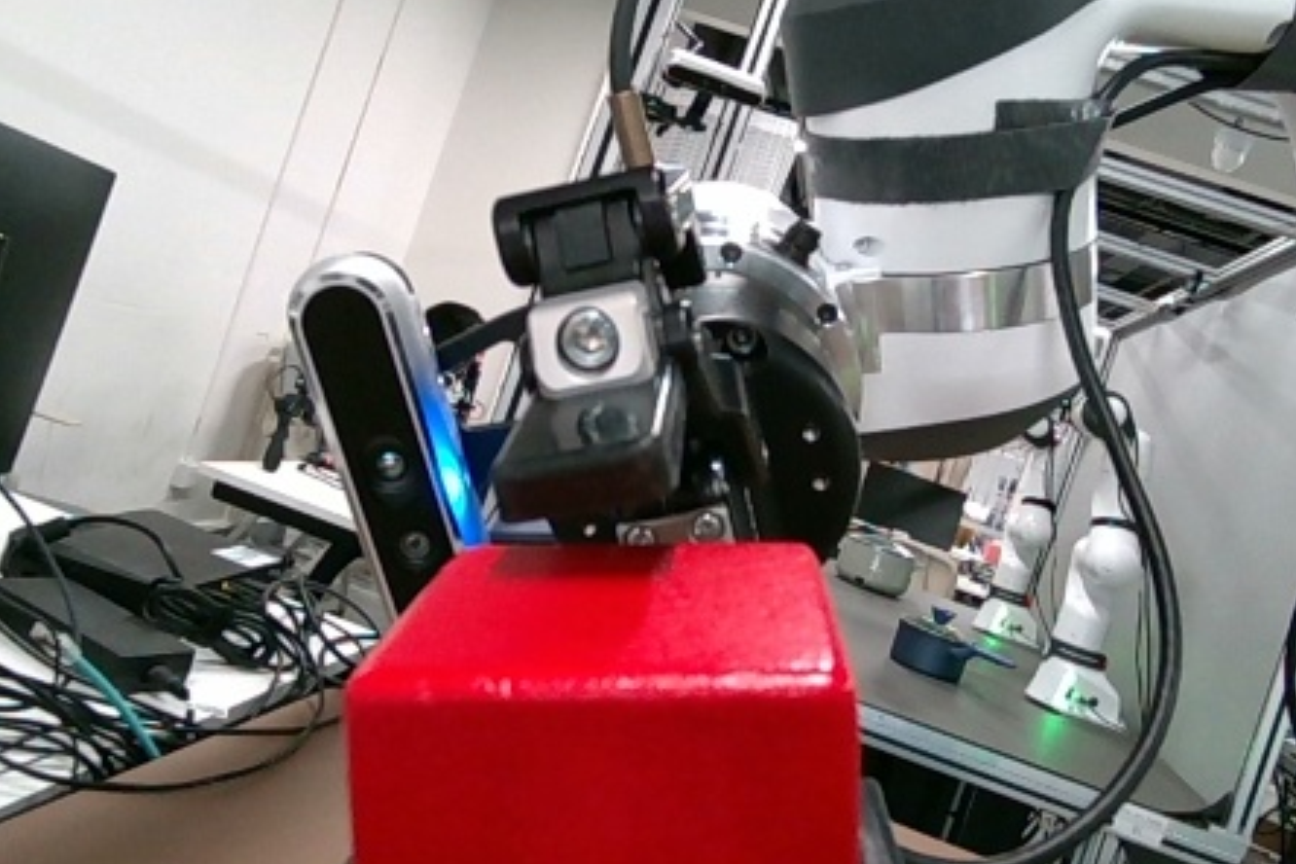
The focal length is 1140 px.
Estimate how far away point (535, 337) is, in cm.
14.5
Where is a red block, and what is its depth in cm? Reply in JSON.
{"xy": [602, 739], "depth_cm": 10.6}
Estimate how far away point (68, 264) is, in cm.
105.9
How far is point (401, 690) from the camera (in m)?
0.106
